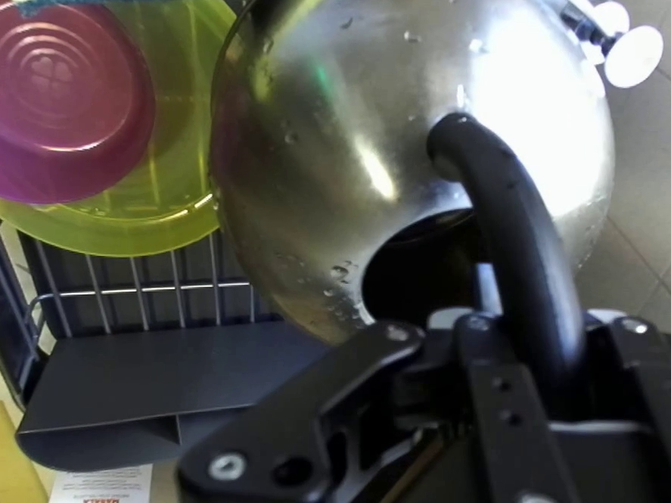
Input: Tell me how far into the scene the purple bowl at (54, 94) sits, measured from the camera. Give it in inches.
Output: roughly 13.3 inches
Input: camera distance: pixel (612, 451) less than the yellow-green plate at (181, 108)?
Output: yes
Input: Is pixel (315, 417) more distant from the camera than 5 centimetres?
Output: yes
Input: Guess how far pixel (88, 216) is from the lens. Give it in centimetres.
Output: roughly 37.9 centimetres
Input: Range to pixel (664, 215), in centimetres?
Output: roughly 34.9 centimetres
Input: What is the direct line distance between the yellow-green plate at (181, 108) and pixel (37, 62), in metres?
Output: roughly 0.079 metres
